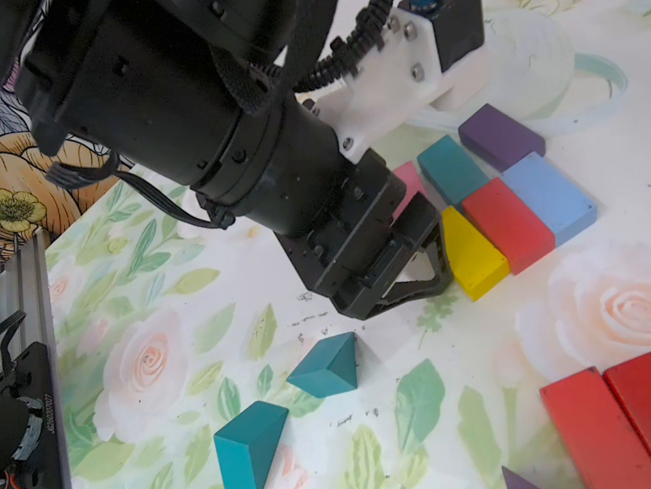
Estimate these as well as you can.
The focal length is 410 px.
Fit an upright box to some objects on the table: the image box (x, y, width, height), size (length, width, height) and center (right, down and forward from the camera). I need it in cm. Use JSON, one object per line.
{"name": "light blue block", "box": [500, 154, 97, 94], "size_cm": [5.8, 2.9, 1.5], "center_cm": [14.3, -2.5, 25.2]}

